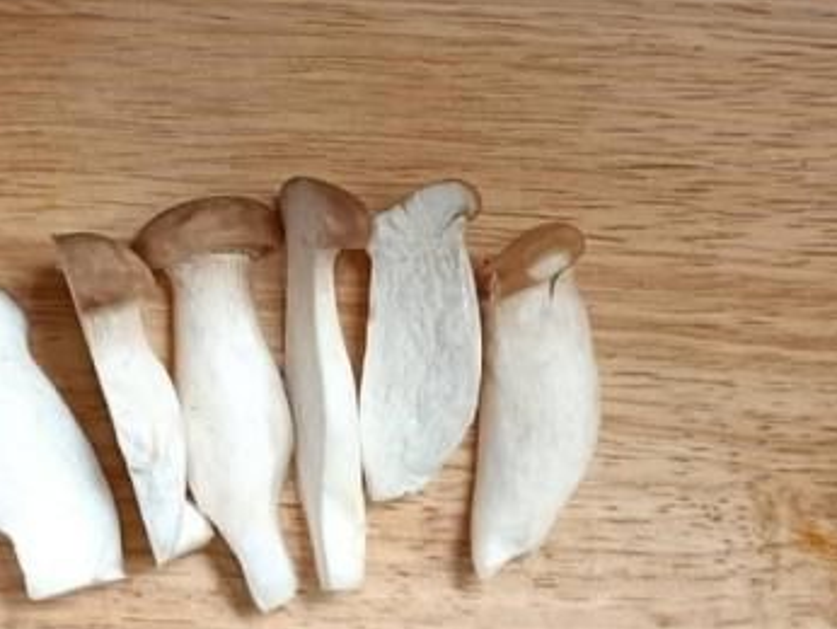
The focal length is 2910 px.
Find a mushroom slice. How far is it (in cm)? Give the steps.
Position in the image: (322, 373)
Endpoints: (313, 180), (337, 586)
Size in the image = √((337 - 313)² + (586 - 180)²) = 407 px
True size ≈ 9.0 cm
Distance from the camera = focal length · true size / size in the image = 2910 · 9.0 / 407 = 64.3 cm
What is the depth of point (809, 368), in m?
0.653
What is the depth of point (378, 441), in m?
0.647
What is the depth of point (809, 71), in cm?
64.8
